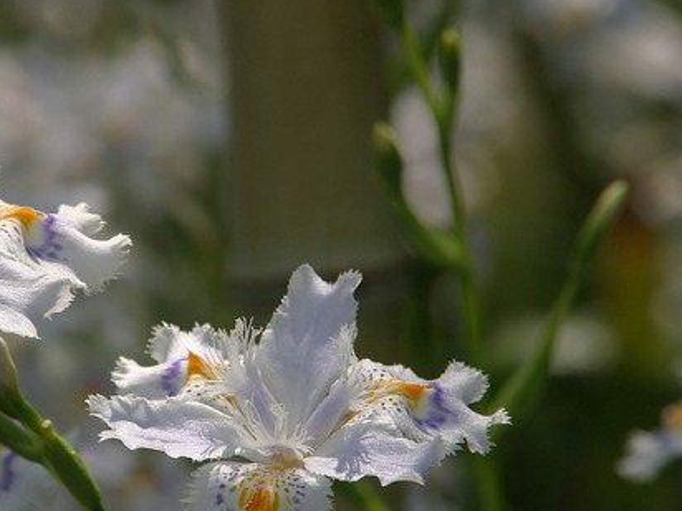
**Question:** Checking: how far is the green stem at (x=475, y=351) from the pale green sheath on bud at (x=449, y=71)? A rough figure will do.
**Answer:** 42 millimetres

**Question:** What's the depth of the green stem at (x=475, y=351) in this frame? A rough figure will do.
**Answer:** It's roughly 334 millimetres from the lens.

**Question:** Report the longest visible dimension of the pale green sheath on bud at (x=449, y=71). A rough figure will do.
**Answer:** Probably 14 millimetres.

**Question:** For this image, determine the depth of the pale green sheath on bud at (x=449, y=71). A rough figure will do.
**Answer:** 336 millimetres or so.

